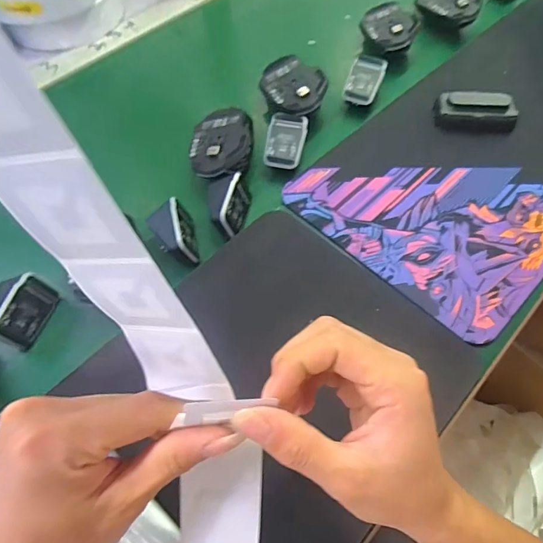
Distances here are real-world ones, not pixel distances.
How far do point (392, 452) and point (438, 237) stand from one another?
13.54 inches

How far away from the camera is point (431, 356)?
1.310 ft

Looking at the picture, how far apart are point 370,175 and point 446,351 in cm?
24.0

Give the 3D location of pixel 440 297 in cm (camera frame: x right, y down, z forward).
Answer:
(18.3, 2.8, 43.0)

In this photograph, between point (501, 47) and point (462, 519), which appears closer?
point (462, 519)

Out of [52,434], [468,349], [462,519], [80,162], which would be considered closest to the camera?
[80,162]

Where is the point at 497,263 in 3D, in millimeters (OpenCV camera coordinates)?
(256, -9, 446)

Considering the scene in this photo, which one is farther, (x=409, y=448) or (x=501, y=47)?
(x=501, y=47)

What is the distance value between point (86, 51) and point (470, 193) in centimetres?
59.1

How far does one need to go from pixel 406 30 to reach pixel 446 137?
0.179 meters

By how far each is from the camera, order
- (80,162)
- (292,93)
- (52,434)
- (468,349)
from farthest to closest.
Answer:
(292,93) > (468,349) > (52,434) > (80,162)

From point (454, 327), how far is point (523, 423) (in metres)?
0.540

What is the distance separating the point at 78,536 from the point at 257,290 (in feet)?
0.877

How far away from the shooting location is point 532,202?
48.6 centimetres

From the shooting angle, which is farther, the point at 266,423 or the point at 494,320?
the point at 494,320

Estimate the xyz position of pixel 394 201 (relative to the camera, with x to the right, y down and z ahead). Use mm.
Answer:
(150, -82, 502)

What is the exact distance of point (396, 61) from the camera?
0.676 metres

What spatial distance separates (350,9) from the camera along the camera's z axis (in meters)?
0.964

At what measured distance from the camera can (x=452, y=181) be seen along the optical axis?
510 millimetres

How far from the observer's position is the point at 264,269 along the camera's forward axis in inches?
17.47

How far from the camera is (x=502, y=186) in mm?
504

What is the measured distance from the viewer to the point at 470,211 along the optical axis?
1.599ft

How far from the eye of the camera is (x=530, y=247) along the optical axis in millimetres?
453
